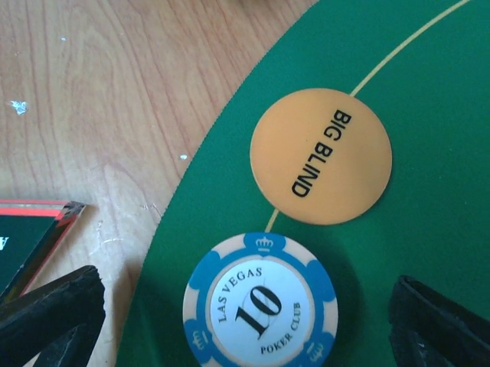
Is it false that the orange BIG BLIND disc near column 320, row 148 sits right of the photo's centre?
(a) yes
(b) no
(b) no
Which is safer from a crop that removes the bottom part of the photo, the blue-and-white chip near column 259, row 307 or the orange BIG BLIND disc near column 320, row 148?
(a) the orange BIG BLIND disc
(b) the blue-and-white chip
(a) the orange BIG BLIND disc
Viewing this photo on a small screen that starts at the top and scrolls down, which of the blue-and-white chip near column 259, row 307 or the orange BIG BLIND disc near column 320, row 148 comes into view last?
(a) the orange BIG BLIND disc
(b) the blue-and-white chip
(b) the blue-and-white chip
